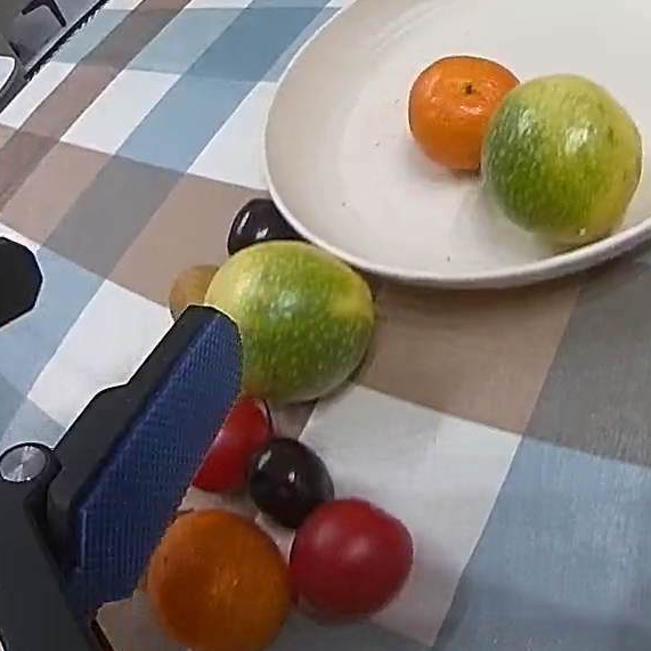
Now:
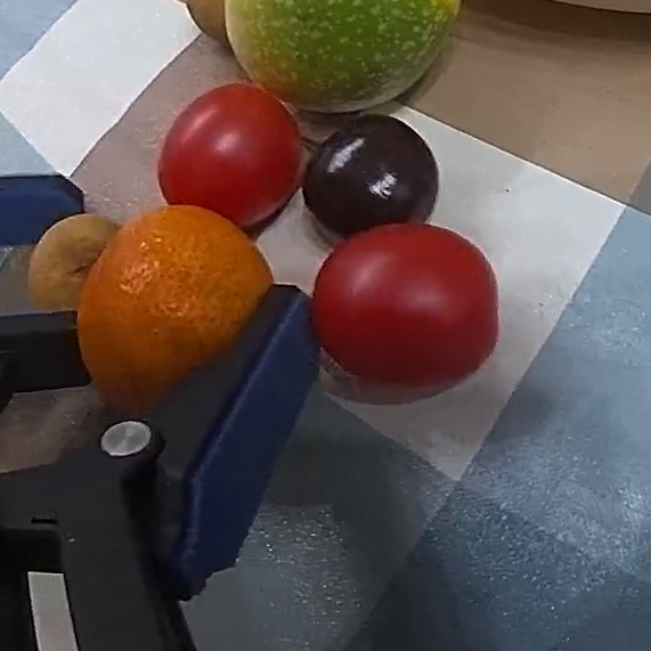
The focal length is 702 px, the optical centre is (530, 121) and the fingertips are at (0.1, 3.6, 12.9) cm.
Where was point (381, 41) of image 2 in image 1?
[320, 355]
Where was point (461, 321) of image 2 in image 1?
[385, 563]
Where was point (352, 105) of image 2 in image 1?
[313, 394]
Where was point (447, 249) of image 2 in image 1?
[366, 515]
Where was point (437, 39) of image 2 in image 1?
[361, 340]
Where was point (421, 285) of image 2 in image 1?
[353, 543]
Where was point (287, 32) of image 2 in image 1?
[253, 360]
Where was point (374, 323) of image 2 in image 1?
[328, 574]
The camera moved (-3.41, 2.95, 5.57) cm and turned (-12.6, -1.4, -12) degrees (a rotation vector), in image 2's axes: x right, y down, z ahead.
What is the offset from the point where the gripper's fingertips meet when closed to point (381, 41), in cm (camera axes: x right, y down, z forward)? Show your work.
Same point in image 1: (320, 355)
Lens distortion: too large to triangulate
Estimated depth ≈ 15.0 cm
Right of the camera = (x - centre x) · depth / focal length = (381 - 530) · 15.0 / 702 = -3.2 cm
Down from the camera = (y - centre y) · depth / focal length = (41 - 121) · 15.0 / 702 = -1.7 cm
Offset = (right, down, depth) - fingertips = (-3.2, -1.7, 15.0) - (0.1, 3.6, 12.9) = (-3.3, -5.3, 2.1) cm
Is that point where the fingertips would close? no
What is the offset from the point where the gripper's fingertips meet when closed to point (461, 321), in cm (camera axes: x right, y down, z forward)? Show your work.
Same point in image 1: (385, 563)
Lens distortion: too large to triangulate
Estimated depth ≈ 11.8 cm
Right of the camera = (x - centre x) · depth / focal length = (461 - 530) · 11.8 / 702 = -1.2 cm
Down from the camera = (y - centre y) · depth / focal length = (321 - 121) · 11.8 / 702 = 3.4 cm
Offset = (right, down, depth) - fingertips = (-1.2, 3.4, 11.8) - (0.1, 3.6, 12.9) = (-1.3, -0.2, -1.1) cm
Is that point where the fingertips would close? yes
